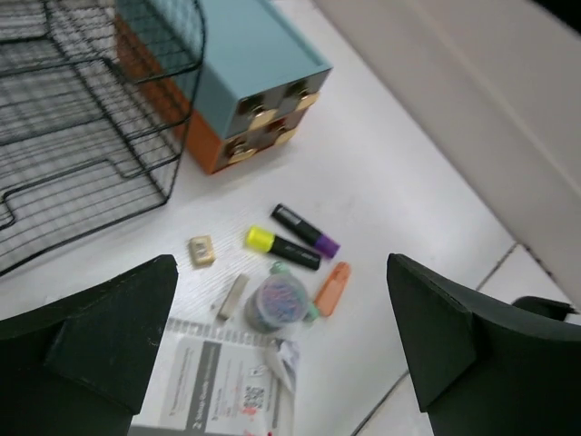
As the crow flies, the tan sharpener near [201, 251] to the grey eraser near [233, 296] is 66 millimeters.
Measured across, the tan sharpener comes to 29 millimeters.
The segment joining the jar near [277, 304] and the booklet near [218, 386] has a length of 104 millimeters.
